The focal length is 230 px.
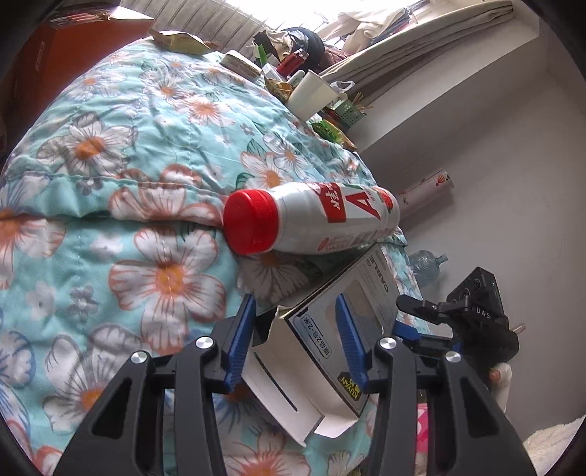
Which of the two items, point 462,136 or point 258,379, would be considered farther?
point 462,136

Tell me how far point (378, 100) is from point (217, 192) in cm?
156.6

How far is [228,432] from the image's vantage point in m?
0.079

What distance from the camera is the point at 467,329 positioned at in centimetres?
17.7

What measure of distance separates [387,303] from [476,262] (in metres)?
1.698

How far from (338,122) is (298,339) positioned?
133.8 centimetres

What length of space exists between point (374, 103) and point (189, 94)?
149.2 cm

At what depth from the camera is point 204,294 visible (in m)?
0.113

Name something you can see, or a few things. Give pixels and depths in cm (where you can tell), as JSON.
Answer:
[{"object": "flat grey-and-white cardboard cable box", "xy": [330, 330]}, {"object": "floral quilted bed", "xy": [147, 183], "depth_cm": 11.0}]

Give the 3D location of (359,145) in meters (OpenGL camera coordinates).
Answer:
(0.436, 0.660, -1.335)

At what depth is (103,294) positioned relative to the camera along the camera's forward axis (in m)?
0.074

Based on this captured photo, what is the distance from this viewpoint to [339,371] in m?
0.112

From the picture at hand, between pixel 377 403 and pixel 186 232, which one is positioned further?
pixel 377 403

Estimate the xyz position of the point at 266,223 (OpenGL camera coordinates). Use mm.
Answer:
(-15, 13, -126)

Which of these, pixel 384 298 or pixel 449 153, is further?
pixel 449 153

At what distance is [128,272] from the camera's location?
0.287ft

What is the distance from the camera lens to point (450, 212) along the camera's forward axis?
1.435 meters

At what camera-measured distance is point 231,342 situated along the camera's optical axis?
79 millimetres
